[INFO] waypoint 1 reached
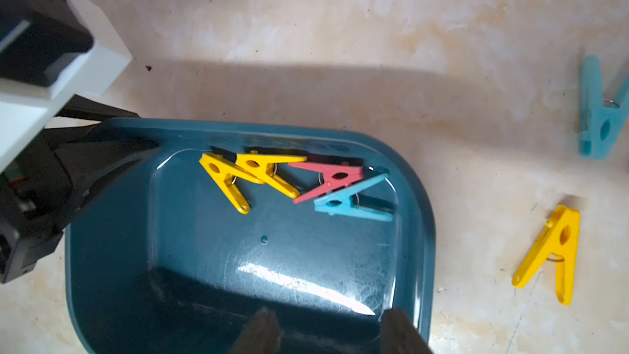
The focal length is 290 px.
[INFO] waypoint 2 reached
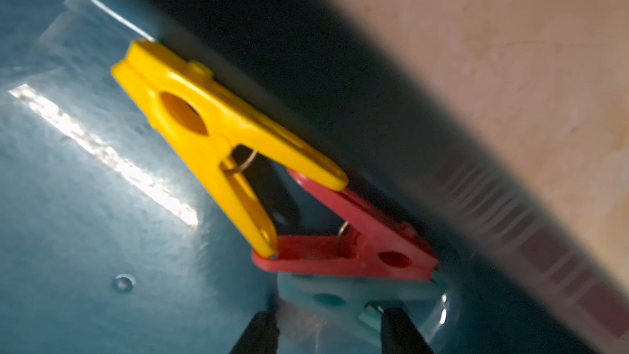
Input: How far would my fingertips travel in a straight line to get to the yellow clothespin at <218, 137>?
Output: 2.7 inches
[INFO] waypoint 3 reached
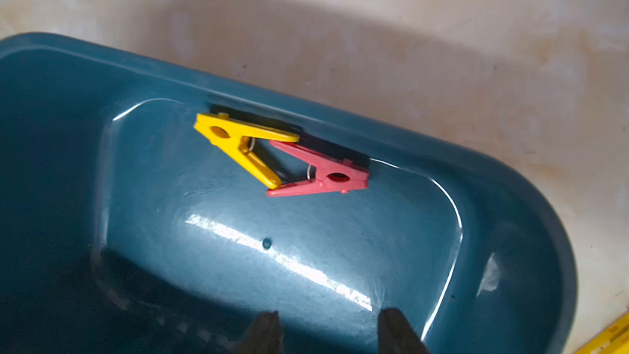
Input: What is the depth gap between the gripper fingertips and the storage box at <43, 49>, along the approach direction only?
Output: 2.0 inches
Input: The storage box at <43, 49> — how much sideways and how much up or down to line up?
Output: 4.1 inches to the left; 3.0 inches up
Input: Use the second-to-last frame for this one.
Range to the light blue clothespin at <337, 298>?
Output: 3.9 inches
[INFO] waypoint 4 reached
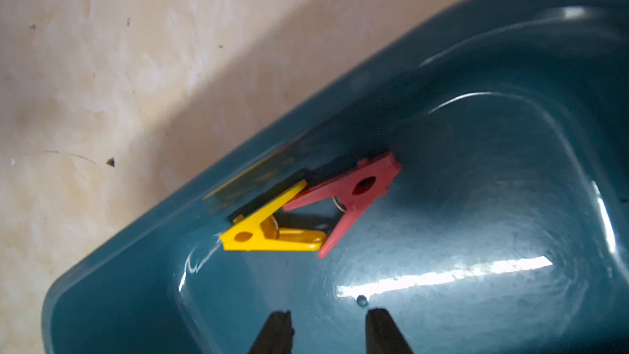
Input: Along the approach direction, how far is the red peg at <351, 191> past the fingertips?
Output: 1.8 inches
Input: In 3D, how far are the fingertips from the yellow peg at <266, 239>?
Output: 2.2 inches
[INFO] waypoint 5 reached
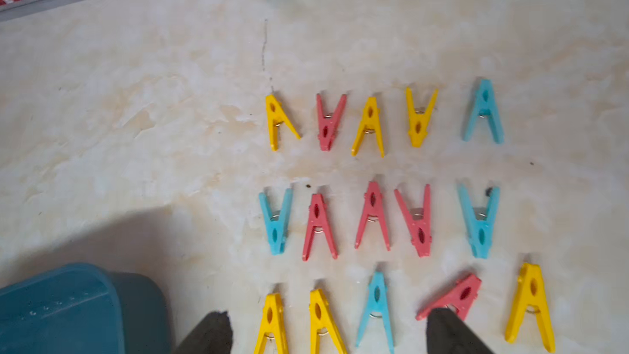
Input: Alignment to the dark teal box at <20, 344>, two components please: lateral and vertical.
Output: 12.0 inches to the left; 7.4 inches down
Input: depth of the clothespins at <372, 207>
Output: 9.9 inches
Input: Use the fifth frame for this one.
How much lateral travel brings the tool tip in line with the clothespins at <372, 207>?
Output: 1.6 inches to the right
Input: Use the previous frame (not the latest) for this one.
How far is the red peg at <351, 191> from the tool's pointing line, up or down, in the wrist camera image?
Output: 1.0 inches up
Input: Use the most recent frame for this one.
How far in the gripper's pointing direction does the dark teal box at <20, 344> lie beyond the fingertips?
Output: 4.8 inches
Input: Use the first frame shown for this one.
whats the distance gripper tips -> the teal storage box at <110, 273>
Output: 8.8 inches
